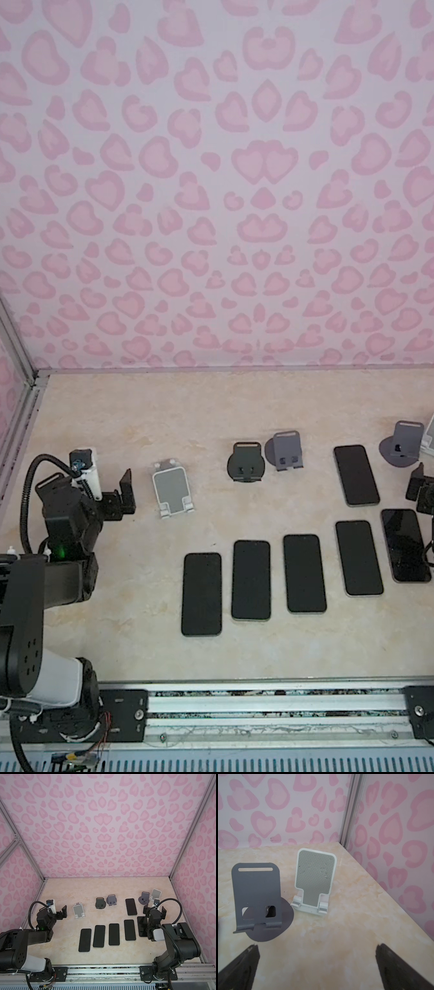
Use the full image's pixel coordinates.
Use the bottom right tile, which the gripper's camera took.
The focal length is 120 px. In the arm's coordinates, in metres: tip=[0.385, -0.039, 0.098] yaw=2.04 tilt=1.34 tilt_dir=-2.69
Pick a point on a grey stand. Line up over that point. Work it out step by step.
Grey stand: pixel (257, 893)
Where the gripper would land: (310, 984)
Offset right in the picture ≈ -0.076 m
Offset up in the picture ≈ 0.074 m
Picture right, in the arm's axes = (cos(yaw), sin(yaw)) = (cos(2.04), sin(2.04)) = (-0.452, 0.892)
Picture up, in the arm's axes = (-sin(yaw), cos(yaw)) = (-0.892, -0.452)
Move = offset right × picture right + offset up × picture up = -0.076 × (-0.452, 0.892) + 0.074 × (-0.892, -0.452) = (-0.032, -0.101) m
New position = tip + move = (0.385, -0.039) + (-0.032, -0.101) = (0.353, -0.140) m
Length of the move = √((-0.032)² + (-0.101)²) = 0.106 m
Lined up to begin with (within 0.02 m)? 0.106 ≥ 0.02, so no
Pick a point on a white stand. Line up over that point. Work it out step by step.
White stand: pixel (315, 878)
Where the gripper would land: (310, 984)
Offset right in the picture ≈ 0.002 m
Offset up in the picture ≈ 0.123 m
Picture right, in the arm's axes = (cos(yaw), sin(yaw)) = (cos(2.04), sin(2.04)) = (-0.452, 0.892)
Picture up, in the arm's axes = (-sin(yaw), cos(yaw)) = (-0.892, -0.452)
Move = offset right × picture right + offset up × picture up = 0.002 × (-0.452, 0.892) + 0.123 × (-0.892, -0.452) = (-0.111, -0.054) m
New position = tip + move = (0.385, -0.039) + (-0.111, -0.054) = (0.274, -0.093) m
Length of the move = √((-0.111)² + (-0.054)²) = 0.123 m
Lined up to begin with (within 0.02 m)? 0.123 ≥ 0.02, so no
